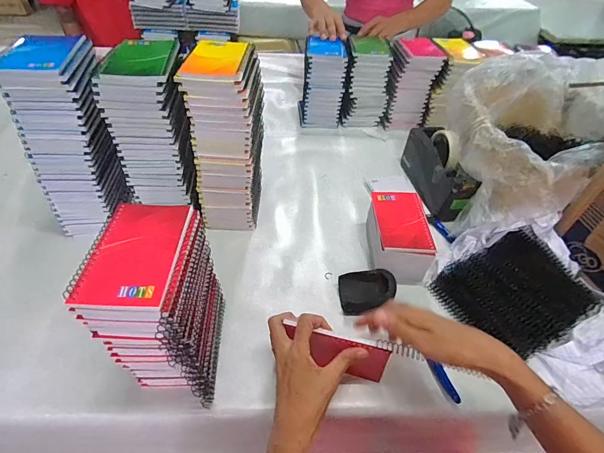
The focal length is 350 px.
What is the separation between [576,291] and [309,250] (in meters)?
0.420

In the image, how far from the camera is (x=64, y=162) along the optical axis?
0.508m

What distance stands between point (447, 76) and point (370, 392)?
703 mm

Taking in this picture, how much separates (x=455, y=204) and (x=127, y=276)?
0.553m

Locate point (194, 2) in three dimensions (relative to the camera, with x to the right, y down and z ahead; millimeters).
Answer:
(-250, -519, 803)

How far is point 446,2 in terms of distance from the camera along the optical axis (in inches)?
42.85

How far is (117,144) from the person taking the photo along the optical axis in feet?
1.643

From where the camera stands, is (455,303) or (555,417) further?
(455,303)

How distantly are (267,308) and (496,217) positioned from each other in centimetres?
38.9

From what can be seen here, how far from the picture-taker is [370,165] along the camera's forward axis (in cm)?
77.6

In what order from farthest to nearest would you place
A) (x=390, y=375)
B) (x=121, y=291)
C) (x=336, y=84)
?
(x=336, y=84) > (x=390, y=375) > (x=121, y=291)

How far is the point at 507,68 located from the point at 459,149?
0.166 meters

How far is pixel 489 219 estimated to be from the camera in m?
0.577

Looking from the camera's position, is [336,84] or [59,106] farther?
[336,84]

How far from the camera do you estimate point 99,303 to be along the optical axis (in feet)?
0.983

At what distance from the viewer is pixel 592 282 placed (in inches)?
21.77

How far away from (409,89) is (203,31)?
0.519 m

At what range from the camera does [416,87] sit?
32.99 inches

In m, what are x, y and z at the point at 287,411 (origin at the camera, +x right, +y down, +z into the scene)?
(-0.016, 0.197, 0.373)

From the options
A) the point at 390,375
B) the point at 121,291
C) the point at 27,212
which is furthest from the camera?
the point at 27,212

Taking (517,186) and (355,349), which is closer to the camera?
(355,349)

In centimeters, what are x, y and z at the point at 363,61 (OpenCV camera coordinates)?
(13.6, -37.1, 79.2)

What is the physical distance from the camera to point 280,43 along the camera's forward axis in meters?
1.783
